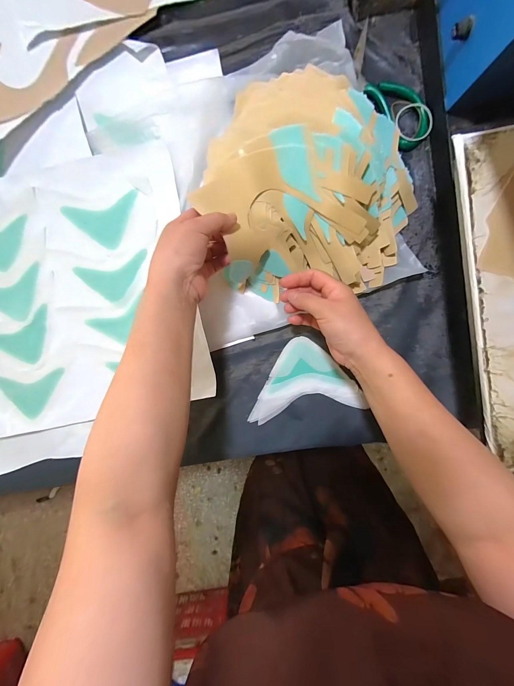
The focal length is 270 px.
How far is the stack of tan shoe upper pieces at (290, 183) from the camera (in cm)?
36.3
